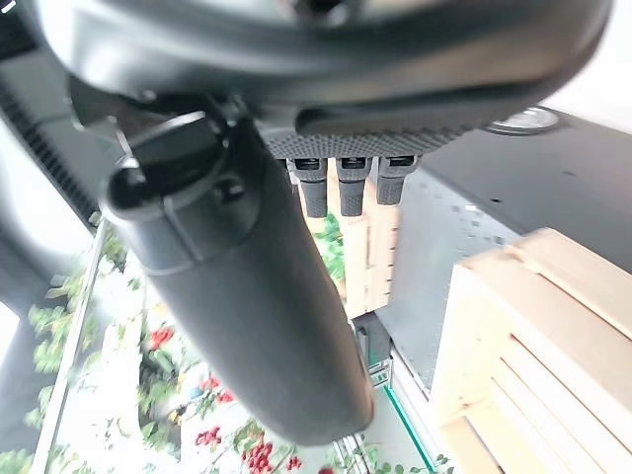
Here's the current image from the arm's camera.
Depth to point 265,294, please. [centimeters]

6.2 cm.

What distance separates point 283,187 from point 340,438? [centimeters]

7.7 cm.

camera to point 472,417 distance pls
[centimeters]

56.9 cm.

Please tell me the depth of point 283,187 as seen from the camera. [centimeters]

6.4 cm.

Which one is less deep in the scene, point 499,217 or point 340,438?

Point 340,438.

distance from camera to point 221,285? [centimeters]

5.8 cm.

